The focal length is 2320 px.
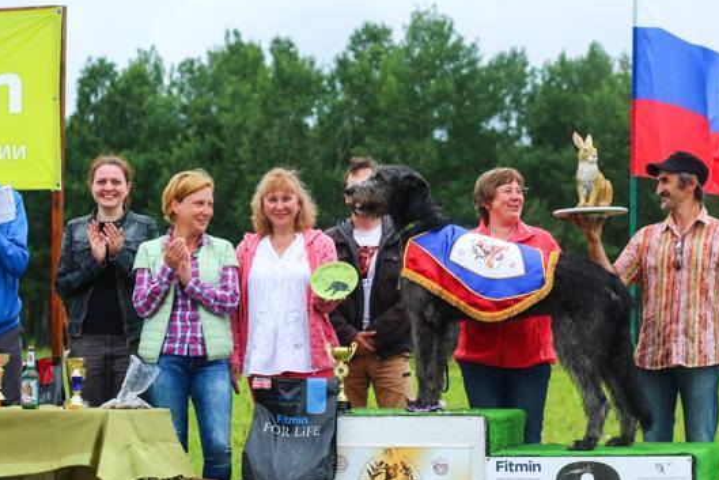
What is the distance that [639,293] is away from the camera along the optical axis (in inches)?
459

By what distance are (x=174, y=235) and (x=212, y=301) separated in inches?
21.8

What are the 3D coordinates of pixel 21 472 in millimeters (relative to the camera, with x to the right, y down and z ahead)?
(-1438, 987, 9869)

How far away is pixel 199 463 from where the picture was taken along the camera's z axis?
58.8 ft

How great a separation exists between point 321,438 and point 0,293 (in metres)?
1.81

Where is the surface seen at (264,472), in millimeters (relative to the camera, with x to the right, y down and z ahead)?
(-440, 1075, 10742)

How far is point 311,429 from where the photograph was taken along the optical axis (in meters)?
10.7

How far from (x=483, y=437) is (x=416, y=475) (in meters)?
0.37

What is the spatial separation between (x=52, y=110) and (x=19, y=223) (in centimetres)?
150

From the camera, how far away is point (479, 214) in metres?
12.1

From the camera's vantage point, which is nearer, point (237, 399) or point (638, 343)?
point (638, 343)

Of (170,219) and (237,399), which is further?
(237,399)

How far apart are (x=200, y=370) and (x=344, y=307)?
3.64 ft

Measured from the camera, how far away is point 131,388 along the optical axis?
10481mm

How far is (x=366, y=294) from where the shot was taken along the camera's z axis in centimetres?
1204

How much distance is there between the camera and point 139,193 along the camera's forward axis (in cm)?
7978

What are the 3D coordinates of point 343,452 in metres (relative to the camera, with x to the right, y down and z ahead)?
(-0.08, 0.99, 10.83)

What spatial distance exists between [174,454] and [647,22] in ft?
15.4

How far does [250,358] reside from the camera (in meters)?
11.3

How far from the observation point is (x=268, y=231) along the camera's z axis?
11.6 meters

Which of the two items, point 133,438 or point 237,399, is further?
point 237,399
